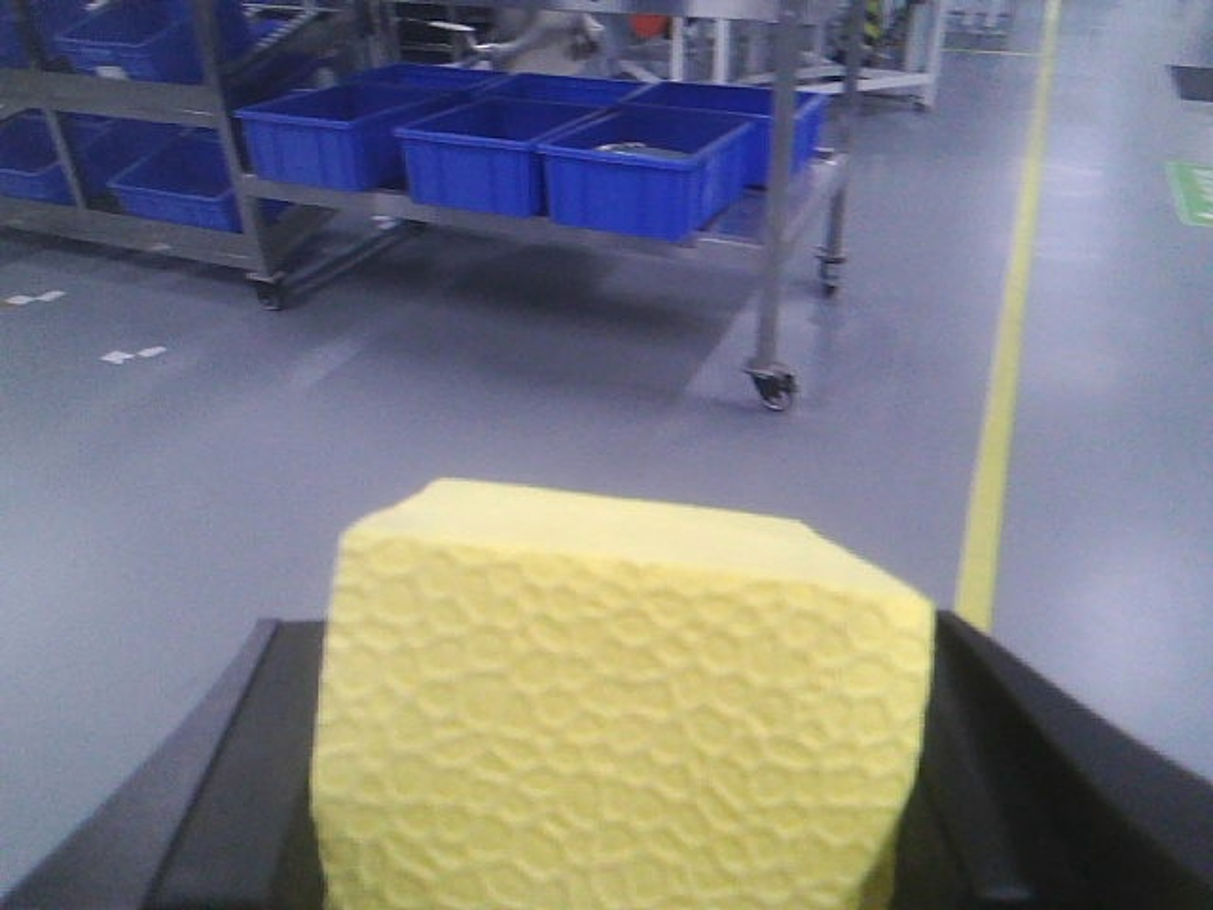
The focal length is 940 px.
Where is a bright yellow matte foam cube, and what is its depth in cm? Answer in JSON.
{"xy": [596, 702], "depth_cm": 8.3}
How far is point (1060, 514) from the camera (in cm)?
179.9
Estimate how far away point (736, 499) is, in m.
1.862
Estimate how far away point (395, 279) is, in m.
2.923
